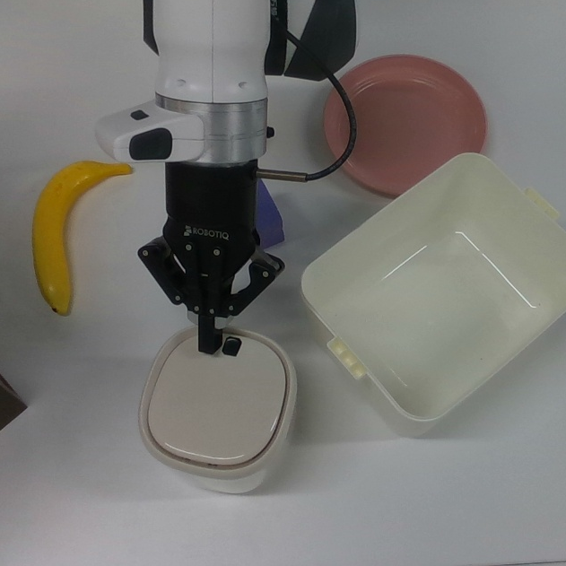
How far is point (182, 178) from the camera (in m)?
0.625
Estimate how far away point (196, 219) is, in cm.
63.3
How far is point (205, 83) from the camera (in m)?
0.590
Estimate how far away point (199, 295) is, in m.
0.685
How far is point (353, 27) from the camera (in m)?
0.688
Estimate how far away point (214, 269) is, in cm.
66.6
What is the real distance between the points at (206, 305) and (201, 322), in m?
0.015
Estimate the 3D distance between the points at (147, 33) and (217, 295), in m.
0.223
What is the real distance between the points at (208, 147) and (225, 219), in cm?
6.2
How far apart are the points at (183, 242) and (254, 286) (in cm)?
7.1
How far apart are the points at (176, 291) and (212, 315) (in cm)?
3.7
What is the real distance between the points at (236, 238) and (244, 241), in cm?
0.7
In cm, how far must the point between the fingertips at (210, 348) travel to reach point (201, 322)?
3.2
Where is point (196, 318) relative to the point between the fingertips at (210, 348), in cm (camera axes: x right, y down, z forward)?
-0.9, -2.8, -1.4
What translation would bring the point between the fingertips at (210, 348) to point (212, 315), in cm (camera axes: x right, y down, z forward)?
0.6, -3.2, -2.7
